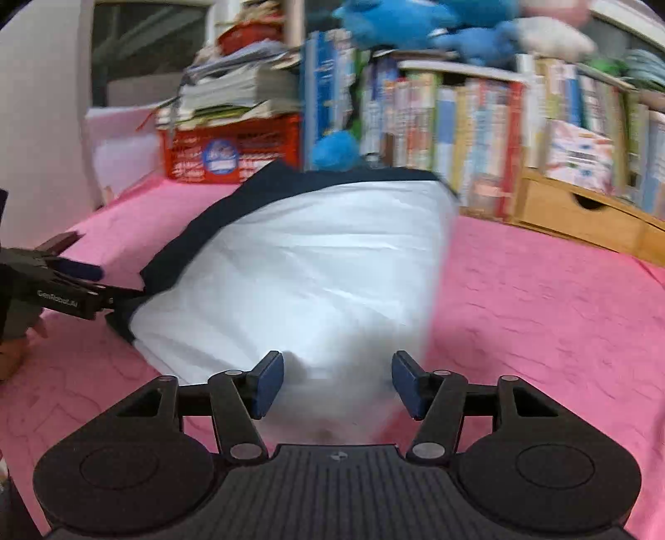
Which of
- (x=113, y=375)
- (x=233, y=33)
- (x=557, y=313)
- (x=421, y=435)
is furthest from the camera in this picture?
(x=233, y=33)

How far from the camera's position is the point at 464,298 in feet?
0.863

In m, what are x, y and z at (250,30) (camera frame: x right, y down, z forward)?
(-0.171, -0.489, 0.429)

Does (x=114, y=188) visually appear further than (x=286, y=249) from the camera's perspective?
Yes

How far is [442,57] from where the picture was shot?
37.6 centimetres

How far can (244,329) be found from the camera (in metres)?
0.172

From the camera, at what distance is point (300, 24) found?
0.387 metres

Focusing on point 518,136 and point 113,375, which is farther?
point 518,136

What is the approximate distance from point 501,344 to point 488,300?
5.9cm

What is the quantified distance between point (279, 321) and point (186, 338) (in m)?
0.061

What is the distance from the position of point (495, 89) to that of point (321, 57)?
28.1 centimetres

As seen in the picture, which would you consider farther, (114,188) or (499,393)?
(114,188)

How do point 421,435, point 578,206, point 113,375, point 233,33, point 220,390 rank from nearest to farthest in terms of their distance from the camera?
1. point 421,435
2. point 220,390
3. point 113,375
4. point 578,206
5. point 233,33

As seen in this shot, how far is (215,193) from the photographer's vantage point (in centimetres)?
51.6

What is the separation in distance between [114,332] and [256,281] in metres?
0.141

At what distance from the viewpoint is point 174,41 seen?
0.515 meters

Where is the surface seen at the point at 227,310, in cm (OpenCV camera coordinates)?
(-6.9, 1.5, 18.5)

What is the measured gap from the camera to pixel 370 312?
0.182 meters

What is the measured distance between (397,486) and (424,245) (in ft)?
0.710

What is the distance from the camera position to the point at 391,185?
0.964ft

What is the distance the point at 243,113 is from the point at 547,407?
500 millimetres

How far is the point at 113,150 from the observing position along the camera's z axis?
0.480 m

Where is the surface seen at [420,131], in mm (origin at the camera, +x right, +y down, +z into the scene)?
(132, -252, 456)
